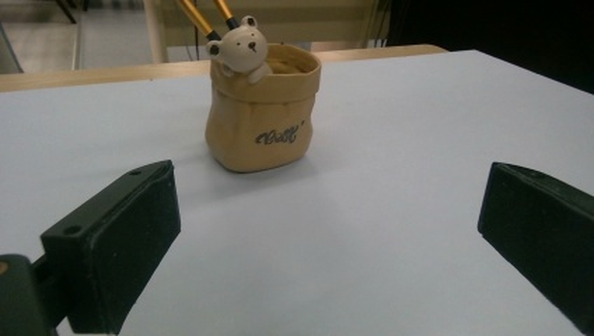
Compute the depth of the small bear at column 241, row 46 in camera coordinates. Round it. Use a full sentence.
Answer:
From the lens, the small bear at column 241, row 46 is about 17 centimetres away.
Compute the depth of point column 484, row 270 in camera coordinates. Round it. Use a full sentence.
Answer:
From the lens, point column 484, row 270 is about 18 centimetres away.
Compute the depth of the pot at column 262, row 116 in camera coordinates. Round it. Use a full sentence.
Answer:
From the lens, the pot at column 262, row 116 is about 20 centimetres away.
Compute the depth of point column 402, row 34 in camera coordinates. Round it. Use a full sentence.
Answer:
From the lens, point column 402, row 34 is about 146 centimetres away.
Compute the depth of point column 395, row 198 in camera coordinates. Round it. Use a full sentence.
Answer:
From the lens, point column 395, row 198 is about 23 centimetres away.
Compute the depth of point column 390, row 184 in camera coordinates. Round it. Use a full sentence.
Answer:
From the lens, point column 390, row 184 is about 24 centimetres away.
